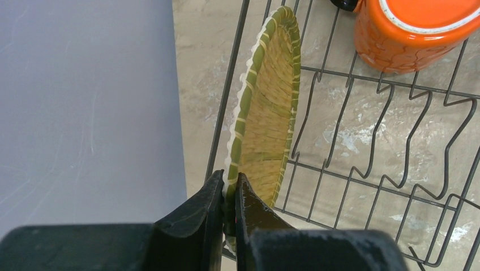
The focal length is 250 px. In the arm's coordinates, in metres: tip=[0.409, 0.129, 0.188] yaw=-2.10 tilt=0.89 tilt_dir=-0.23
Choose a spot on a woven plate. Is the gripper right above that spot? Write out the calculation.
Woven plate: pixel (262, 126)
Where the gripper would land: (283, 156)
Error right in the image: about 0.010 m (measured in the arm's xy plane; from this camera angle, the point appears left of the landing spot)
Error up in the image: about 0.032 m
Image right, in the arm's axes = (cos(yaw), sin(yaw)) = (cos(-2.10), sin(-2.10)) = (-0.505, -0.863)
Image up, in the arm's axes = (-sin(yaw), cos(yaw)) = (0.863, -0.505)
Move = error right * image right + error up * image up = 0.010 * (-0.505, -0.863) + 0.032 * (0.863, -0.505) = (0.023, -0.025) m
Goal = tip + move = (0.409, 0.129) + (0.023, -0.025) = (0.432, 0.104) m
Length of the move = sqrt(0.023^2 + (-0.025)^2) = 0.034 m
Lined up (within 0.02 m)? 0.034 >= 0.02, so no
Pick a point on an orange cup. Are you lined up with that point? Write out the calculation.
Orange cup: pixel (408, 30)
Where the gripper would land: (283, 156)
Error right in the image: about 0.109 m
Error up in the image: about 0.099 m
Image right, in the arm's axes = (cos(yaw), sin(yaw)) = (cos(-2.10), sin(-2.10)) = (-0.505, -0.863)
Image up, in the arm's axes = (-sin(yaw), cos(yaw)) = (0.863, -0.505)
Move = error right * image right + error up * image up = 0.109 * (-0.505, -0.863) + 0.099 * (0.863, -0.505) = (0.030, -0.144) m
Goal = tip + move = (0.409, 0.129) + (0.030, -0.144) = (0.439, -0.015) m
Length of the move = sqrt(0.030^2 + (-0.144)^2) = 0.147 m
Lined up (within 0.02 m)? 0.147 >= 0.02, so no
